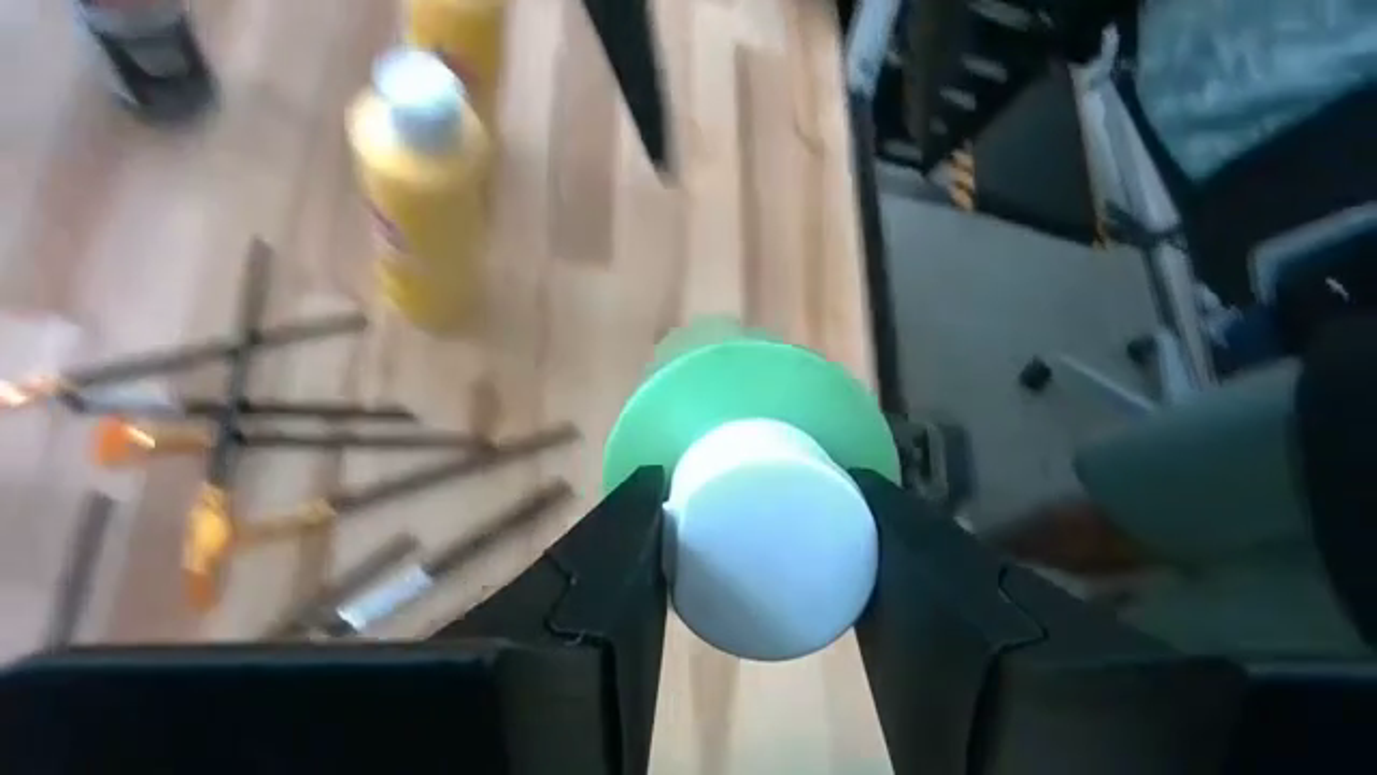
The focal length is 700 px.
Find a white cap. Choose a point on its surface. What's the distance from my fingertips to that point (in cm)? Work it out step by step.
Where the fingertips would meet: at (757, 515), depth ≈ 11.0 cm
White cap: at (771, 545), depth ≈ 8.4 cm
Ahead = object depth − fingertip depth = 8.4 − 11.0 = -2.6 cm
Right of the fingertips ≈ -0.1 cm
Down from the fingertips ≈ -0.1 cm
Straight-line distance = √(ahead² + right² + down²) = √((-2.6)² + (-0.1)² + (-0.1)²) = 2.6 cm
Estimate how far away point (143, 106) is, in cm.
36.1
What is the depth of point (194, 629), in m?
0.31
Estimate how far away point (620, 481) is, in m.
0.11
